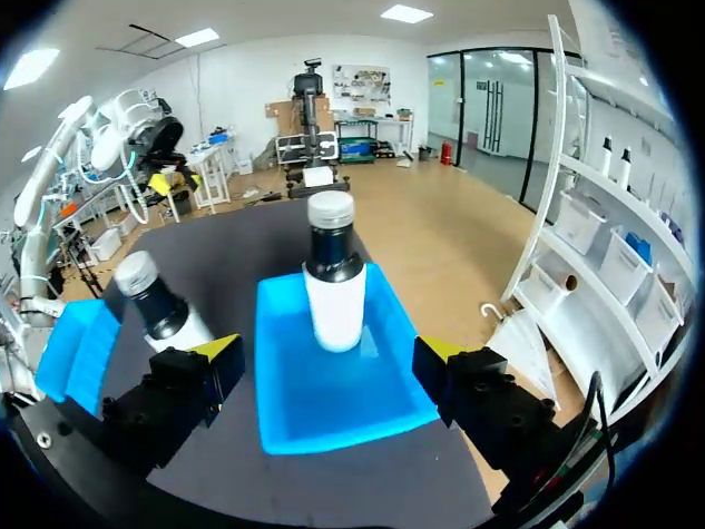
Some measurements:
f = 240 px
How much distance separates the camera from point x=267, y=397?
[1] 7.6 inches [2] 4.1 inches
[1]
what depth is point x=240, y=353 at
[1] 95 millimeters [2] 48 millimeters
[1]
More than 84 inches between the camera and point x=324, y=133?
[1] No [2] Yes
[2]
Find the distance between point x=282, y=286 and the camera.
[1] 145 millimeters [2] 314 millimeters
[2]
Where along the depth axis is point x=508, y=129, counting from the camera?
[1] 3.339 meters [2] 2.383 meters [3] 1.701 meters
[2]
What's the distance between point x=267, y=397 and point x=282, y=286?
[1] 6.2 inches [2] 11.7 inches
[1]
